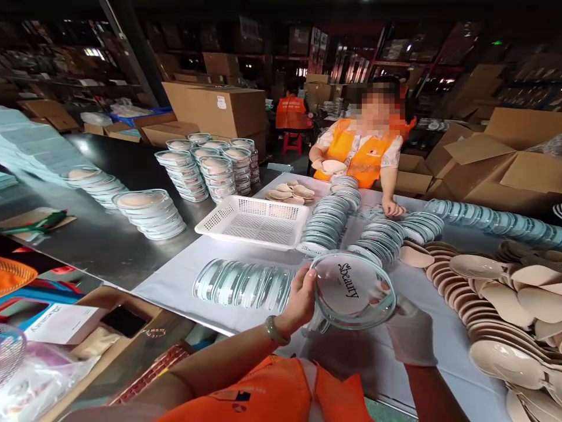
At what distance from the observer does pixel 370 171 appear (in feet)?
3.520

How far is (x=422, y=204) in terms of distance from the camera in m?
1.069

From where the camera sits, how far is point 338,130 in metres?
1.023

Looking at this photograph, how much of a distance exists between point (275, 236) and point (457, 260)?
2.229 feet

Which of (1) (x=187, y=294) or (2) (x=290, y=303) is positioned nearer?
(2) (x=290, y=303)

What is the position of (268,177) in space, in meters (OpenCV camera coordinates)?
(-0.094, -0.346, 1.451)

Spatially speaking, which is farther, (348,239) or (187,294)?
(348,239)

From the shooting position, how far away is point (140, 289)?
66.6 centimetres

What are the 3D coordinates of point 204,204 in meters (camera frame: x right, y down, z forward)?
(-0.463, -0.056, 1.183)

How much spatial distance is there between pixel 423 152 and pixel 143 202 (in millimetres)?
4156

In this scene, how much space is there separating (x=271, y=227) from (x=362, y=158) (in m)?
0.719

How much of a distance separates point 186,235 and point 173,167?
0.438 m

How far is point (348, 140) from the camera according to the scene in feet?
3.324

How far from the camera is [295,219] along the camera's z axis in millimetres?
939

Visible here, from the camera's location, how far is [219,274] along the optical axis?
57.0 cm

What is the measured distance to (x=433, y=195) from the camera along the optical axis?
6.165 ft

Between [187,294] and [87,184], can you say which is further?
[87,184]

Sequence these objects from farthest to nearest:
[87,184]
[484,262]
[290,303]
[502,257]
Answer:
[87,184], [502,257], [484,262], [290,303]

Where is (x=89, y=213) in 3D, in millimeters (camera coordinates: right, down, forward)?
(-1099, 17, 1172)

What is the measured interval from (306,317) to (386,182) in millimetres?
934

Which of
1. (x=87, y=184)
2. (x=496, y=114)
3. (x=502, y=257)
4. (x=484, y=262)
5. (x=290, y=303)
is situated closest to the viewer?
(x=290, y=303)

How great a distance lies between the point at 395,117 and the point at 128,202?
290.6 cm

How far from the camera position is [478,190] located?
124.9 centimetres
